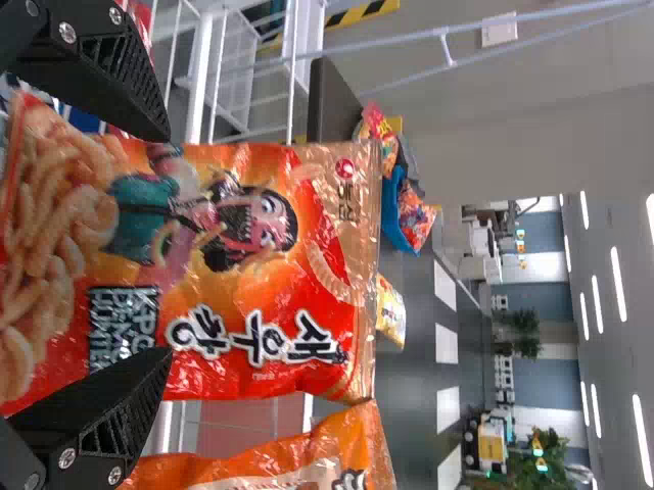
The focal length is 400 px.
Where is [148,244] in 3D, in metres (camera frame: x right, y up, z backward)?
(-0.092, -0.001, -0.203)

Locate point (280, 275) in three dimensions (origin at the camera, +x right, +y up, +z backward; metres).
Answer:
(-0.028, -0.018, -0.223)

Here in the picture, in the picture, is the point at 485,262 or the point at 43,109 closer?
the point at 43,109

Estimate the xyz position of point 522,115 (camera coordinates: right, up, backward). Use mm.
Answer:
(650, 433, -1360)

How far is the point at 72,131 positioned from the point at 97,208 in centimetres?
5.0

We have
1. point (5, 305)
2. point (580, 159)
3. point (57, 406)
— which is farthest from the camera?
point (580, 159)

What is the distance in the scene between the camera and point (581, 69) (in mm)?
1272

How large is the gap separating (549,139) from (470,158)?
11.27 inches

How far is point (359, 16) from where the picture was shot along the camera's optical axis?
1763 millimetres

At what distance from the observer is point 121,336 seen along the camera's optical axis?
0.198 meters

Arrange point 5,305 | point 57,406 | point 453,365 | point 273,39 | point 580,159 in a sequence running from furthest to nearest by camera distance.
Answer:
point 453,365 > point 273,39 > point 580,159 > point 5,305 > point 57,406

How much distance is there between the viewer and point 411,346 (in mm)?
4486

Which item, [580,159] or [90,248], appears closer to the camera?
[90,248]

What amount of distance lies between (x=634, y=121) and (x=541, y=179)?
1.372 ft

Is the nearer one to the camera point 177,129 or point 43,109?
point 43,109

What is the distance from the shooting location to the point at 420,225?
1361mm

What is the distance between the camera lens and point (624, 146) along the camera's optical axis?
1.466 meters

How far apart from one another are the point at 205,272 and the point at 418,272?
495.0 centimetres

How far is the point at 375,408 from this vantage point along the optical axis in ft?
0.808

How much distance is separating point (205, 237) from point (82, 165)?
73 millimetres

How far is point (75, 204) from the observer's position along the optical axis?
7.83 inches

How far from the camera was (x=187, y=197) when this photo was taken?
0.694 feet

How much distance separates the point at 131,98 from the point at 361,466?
21.0 centimetres
